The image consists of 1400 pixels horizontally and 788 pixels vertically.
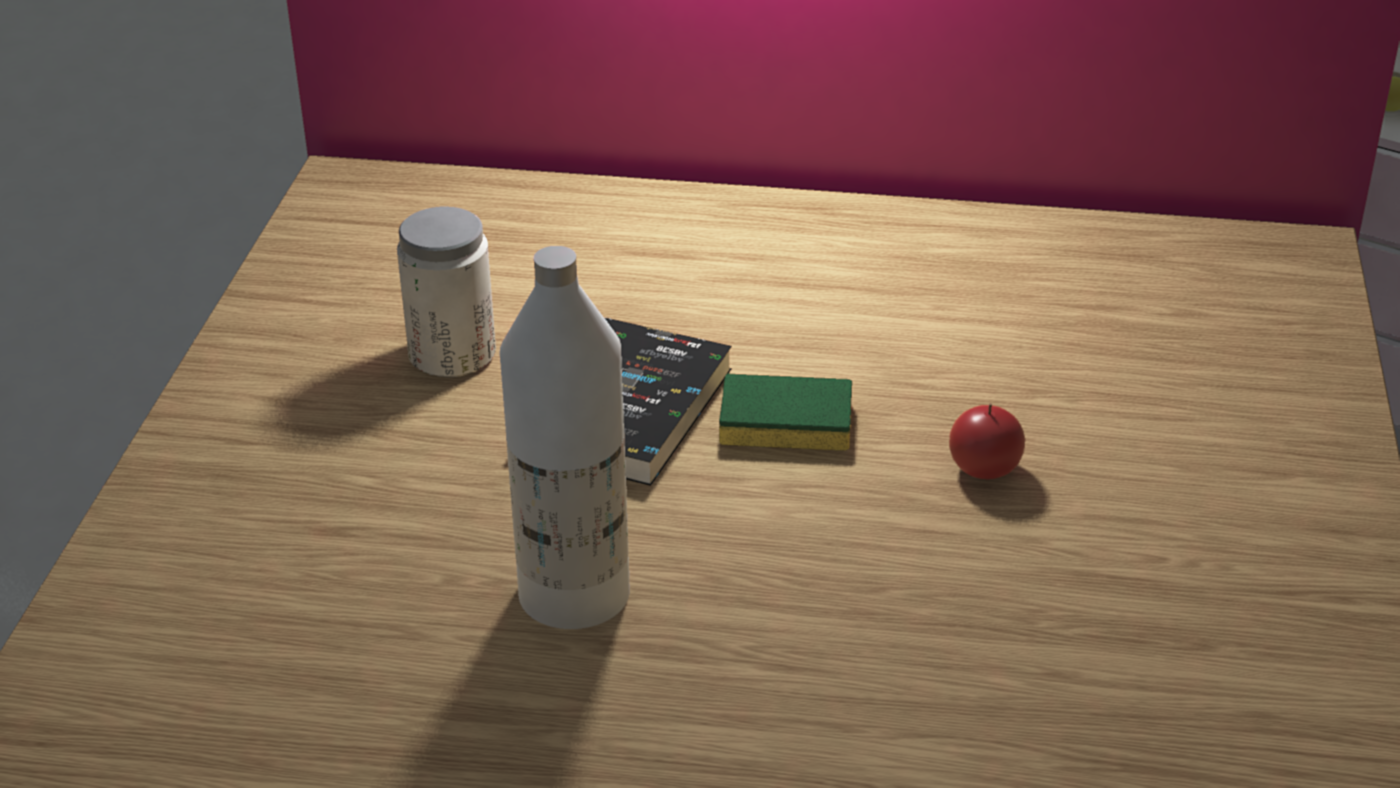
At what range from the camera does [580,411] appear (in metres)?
1.480

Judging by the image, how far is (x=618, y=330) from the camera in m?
1.887

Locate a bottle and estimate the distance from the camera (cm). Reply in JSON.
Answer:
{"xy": [566, 451], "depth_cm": 149.7}

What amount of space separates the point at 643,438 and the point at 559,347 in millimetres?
307

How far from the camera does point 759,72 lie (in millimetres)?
2098

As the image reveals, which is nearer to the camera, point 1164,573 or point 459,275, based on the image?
point 1164,573

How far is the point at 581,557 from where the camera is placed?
5.110 feet

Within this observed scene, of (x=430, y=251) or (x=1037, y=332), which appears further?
(x=1037, y=332)

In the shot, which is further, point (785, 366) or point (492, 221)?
point (492, 221)

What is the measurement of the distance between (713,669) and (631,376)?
356 millimetres

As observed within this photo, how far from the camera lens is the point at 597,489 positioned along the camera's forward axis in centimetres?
152.7

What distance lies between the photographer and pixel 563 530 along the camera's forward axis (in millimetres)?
1540

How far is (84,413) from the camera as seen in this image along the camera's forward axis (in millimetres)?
3177

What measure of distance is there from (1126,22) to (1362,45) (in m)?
0.224

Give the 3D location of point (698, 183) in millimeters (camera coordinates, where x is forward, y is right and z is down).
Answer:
(2155, -2, -220)

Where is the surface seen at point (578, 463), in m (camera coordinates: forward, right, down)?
(1.506, -0.089, 0.051)

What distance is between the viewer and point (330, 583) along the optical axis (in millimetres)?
1644

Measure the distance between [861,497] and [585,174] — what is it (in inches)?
24.62
